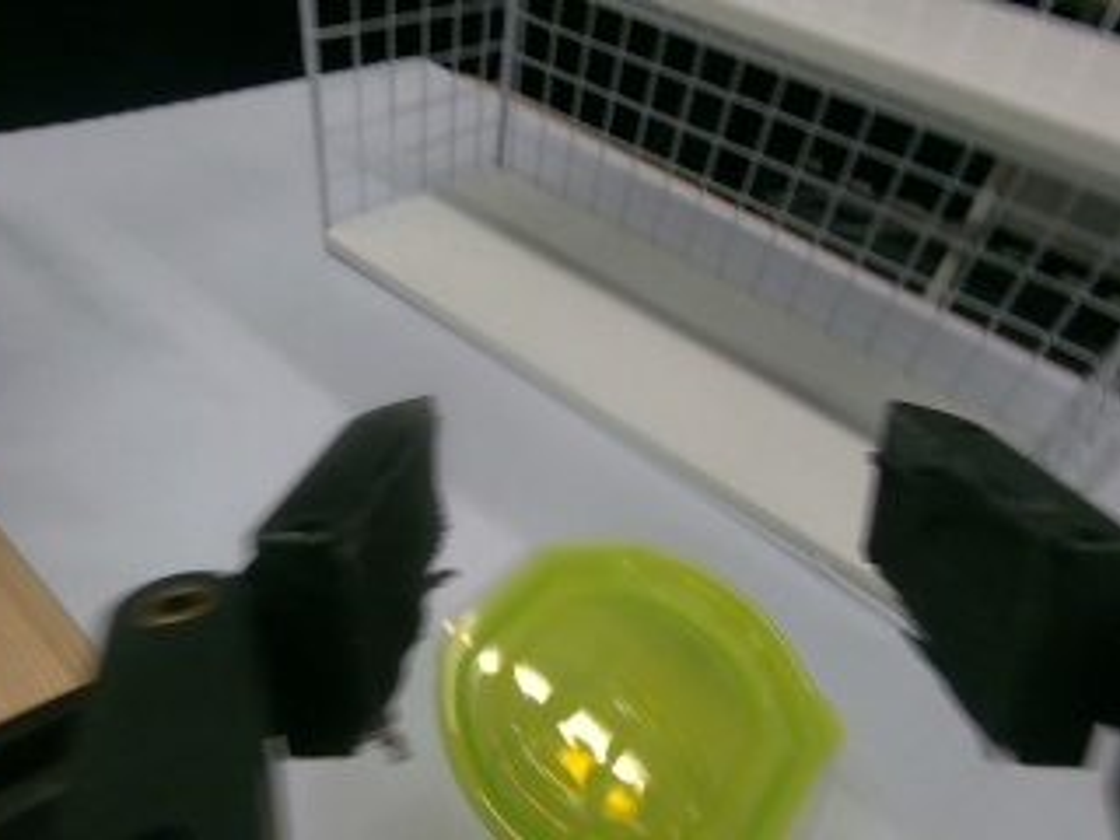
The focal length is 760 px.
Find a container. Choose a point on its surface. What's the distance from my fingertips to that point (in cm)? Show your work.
Where the fingertips would meet: at (639, 463), depth: about 11.2 cm
Container: at (628, 691), depth: about 21.6 cm
Forward = object depth - fingertip depth = 21.6 - 11.2 = 10.4 cm
Right of the fingertips: about 0.5 cm
Down from the fingertips: about 7.1 cm
Distance = sqrt(forward^2 + right^2 + down^2) = sqrt(10.4^2 + 0.5^2 + 7.1^2) = 12.6 cm
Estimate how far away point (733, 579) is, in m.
0.324
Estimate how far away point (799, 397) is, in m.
0.402
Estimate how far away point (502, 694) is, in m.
0.207
